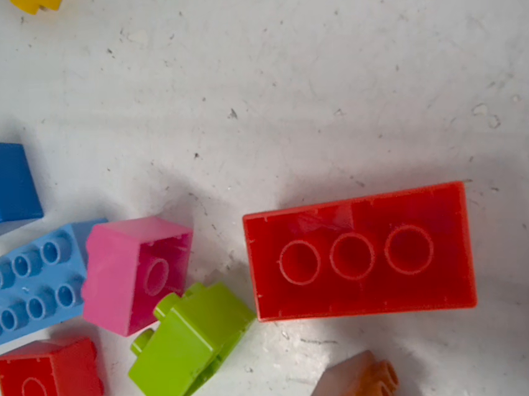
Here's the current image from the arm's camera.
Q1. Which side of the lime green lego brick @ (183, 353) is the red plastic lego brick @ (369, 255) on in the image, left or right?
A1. right

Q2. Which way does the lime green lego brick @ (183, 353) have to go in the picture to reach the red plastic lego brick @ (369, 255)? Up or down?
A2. up

